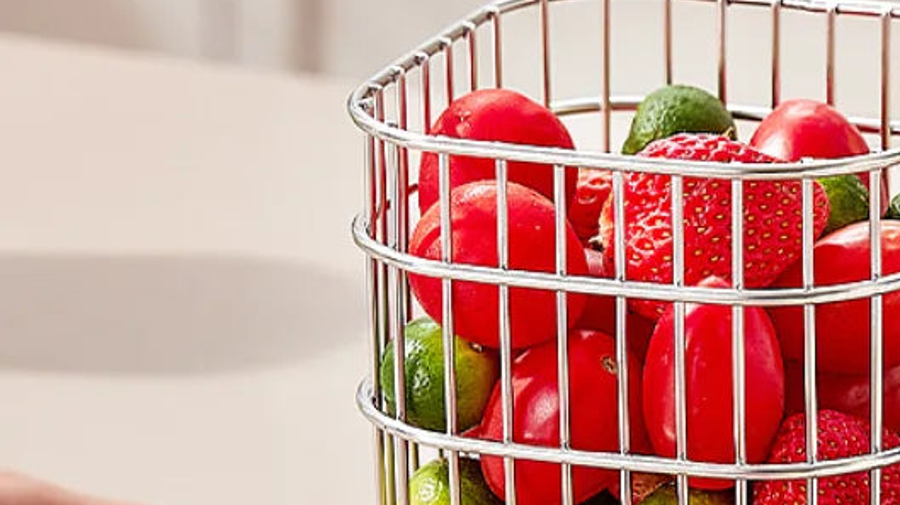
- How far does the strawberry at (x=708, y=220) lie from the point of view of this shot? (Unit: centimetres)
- Approximately 67.4 cm.
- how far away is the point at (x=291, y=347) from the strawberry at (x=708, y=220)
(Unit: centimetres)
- Best guess: 23.3 cm.
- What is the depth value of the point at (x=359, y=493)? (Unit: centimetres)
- It's roughly 79.1 cm from the lens.
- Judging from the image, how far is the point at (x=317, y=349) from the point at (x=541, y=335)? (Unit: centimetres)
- The distance is about 20.0 cm.
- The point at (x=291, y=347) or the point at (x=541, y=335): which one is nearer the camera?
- Going with the point at (x=541, y=335).
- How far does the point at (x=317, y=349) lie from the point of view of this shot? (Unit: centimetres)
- It's 88.4 cm away.
